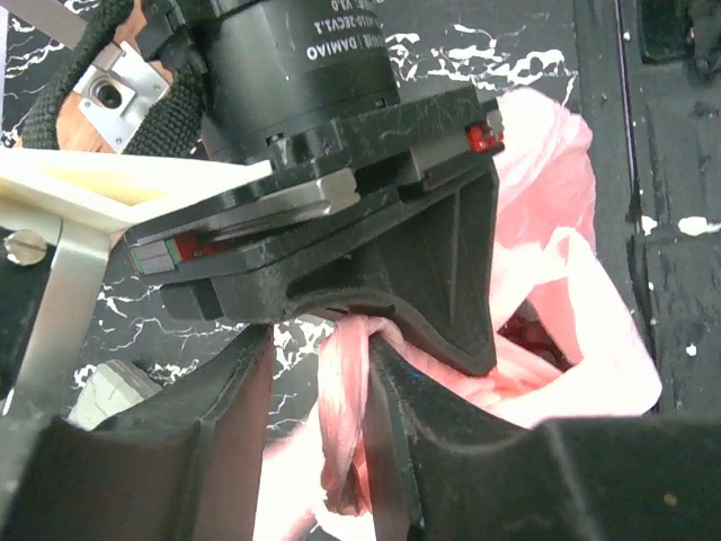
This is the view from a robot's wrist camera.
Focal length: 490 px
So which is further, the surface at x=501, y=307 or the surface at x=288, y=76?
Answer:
surface at x=501, y=307
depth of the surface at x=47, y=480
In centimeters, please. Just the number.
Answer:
3.1
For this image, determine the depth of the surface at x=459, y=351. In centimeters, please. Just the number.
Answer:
16.0
